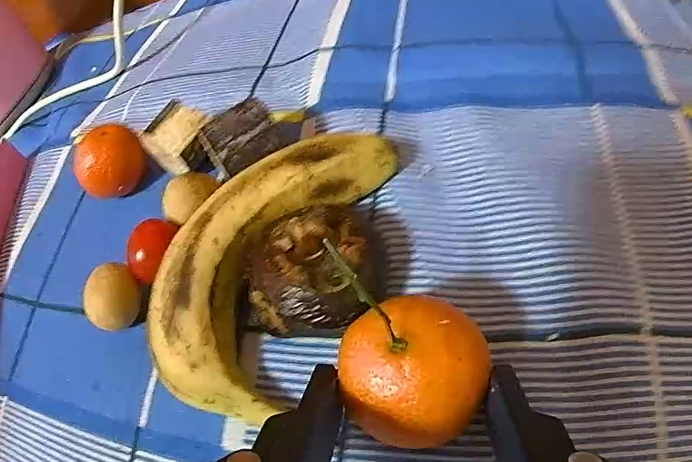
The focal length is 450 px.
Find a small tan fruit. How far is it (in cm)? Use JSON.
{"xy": [110, 291], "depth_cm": 14.4}
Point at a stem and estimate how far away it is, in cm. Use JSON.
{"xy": [346, 271], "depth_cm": 13.0}
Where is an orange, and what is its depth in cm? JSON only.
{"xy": [415, 397], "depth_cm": 10.4}
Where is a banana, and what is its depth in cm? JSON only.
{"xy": [326, 169], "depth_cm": 15.7}
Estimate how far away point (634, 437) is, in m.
0.113
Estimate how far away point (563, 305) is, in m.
0.138
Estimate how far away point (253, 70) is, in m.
0.233
